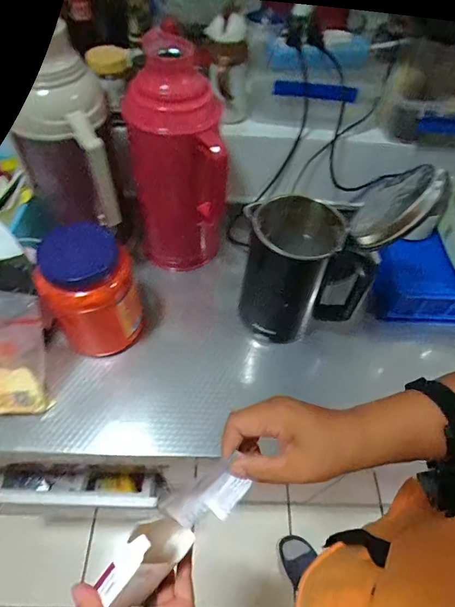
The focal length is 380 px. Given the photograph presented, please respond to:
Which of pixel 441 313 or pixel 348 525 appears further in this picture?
pixel 348 525

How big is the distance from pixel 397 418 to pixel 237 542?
3.143 ft

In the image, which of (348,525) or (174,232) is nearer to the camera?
(174,232)

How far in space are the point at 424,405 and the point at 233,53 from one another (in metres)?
0.618

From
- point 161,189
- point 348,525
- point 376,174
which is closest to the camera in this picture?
point 161,189

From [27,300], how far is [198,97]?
0.372 m

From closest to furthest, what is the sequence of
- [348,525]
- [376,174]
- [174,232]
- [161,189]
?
[161,189], [174,232], [376,174], [348,525]

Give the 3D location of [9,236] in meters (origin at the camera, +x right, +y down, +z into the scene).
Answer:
(-0.355, -0.110, 0.617)

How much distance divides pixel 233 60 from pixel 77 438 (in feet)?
2.361

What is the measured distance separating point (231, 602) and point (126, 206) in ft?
3.444

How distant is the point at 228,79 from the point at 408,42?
0.304 metres

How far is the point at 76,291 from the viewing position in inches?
21.39

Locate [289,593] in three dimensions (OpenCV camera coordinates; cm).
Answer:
(16.9, 79.2, 103.4)

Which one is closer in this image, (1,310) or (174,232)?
(1,310)

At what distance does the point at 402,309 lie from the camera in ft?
2.232

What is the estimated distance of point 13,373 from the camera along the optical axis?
564 mm

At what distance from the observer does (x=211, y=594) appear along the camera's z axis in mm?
1020

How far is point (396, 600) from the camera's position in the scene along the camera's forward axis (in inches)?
10.48

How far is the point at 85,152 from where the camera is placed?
0.539 metres

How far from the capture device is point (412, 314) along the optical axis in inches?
27.17

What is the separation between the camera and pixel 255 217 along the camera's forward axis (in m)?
0.557

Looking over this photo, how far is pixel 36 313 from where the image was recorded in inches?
20.65

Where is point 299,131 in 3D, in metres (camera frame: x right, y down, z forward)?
(0.138, -0.330, 0.728)
